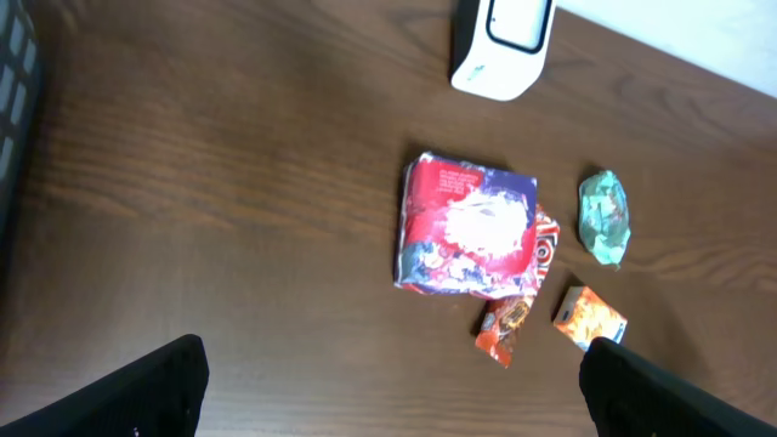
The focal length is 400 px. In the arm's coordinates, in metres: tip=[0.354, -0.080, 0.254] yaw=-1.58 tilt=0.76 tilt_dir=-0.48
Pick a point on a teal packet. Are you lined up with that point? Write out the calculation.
Teal packet: pixel (605, 231)
Spot straight below the gripper: (268, 316)
Offset right in the image ~ 0.353 m
Offset up in the image ~ 0.092 m
Image right, in the arm's axes = (cos(yaw), sin(yaw)) = (cos(-1.58), sin(-1.58)) = (-0.009, -1.000)
Image up, in the arm's axes = (-sin(yaw), cos(yaw)) = (1.000, -0.009)
Move = offset right * image right + offset up * image up = 0.353 * (-0.009, -1.000) + 0.092 * (1.000, -0.009) = (0.089, -0.354) m
New position = tip + move = (0.354, -0.080) + (0.089, -0.354) = (0.443, -0.434) m
Length of the move = sqrt(0.089**2 + (-0.354)**2) = 0.365 m
Lined up (within 0.02 m)? 0.365 >= 0.02, so no
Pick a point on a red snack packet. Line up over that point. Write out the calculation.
Red snack packet: pixel (508, 310)
Spot straight below the gripper: (268, 316)
Offset right in the image ~ 0.225 m
Offset up in the image ~ 0.005 m
Image right, in the arm's axes = (cos(yaw), sin(yaw)) = (cos(-1.58), sin(-1.58)) = (-0.009, -1.000)
Image up, in the arm's axes = (-sin(yaw), cos(yaw)) = (1.000, -0.009)
Move = offset right * image right + offset up * image up = 0.225 * (-0.009, -1.000) + 0.005 * (1.000, -0.009) = (0.003, -0.225) m
New position = tip + move = (0.354, -0.080) + (0.003, -0.225) = (0.357, -0.305) m
Length of the move = sqrt(0.003**2 + (-0.225)**2) = 0.225 m
Already lined up (within 0.02 m)? 0.225 >= 0.02, so no
